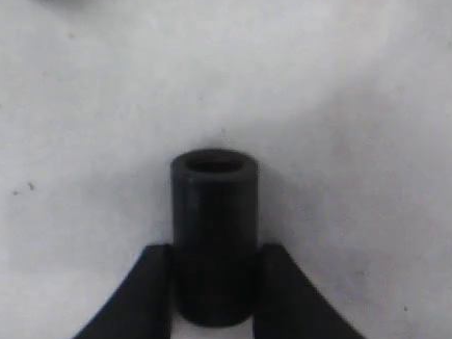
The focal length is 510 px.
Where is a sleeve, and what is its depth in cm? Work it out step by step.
Pixel: (213, 227)
Edge pixels: (214, 149), (214, 327)
Size in the image = 327 − 149 = 178 px
Real size ≈ 3.8 cm
Depth = focal length × real size ÷ size in the image = 510 × 3.8 ÷ 178 = 10.9 cm
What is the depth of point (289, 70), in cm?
11.1
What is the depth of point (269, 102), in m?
0.113
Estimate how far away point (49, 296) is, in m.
0.127
